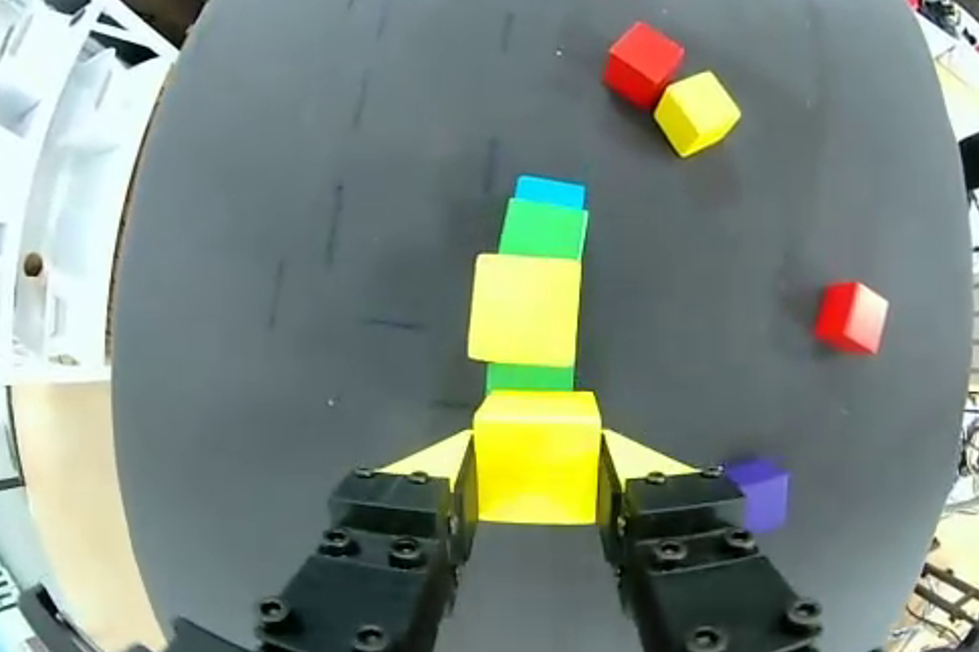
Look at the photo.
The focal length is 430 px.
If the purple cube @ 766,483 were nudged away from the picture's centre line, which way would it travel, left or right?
right
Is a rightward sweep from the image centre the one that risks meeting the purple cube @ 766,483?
yes
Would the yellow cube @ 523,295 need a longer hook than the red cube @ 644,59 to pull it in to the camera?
no
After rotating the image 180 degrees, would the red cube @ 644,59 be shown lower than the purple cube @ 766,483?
yes
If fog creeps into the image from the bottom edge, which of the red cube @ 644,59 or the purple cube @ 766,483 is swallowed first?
the purple cube
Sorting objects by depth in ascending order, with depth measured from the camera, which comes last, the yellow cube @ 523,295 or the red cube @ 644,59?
the red cube
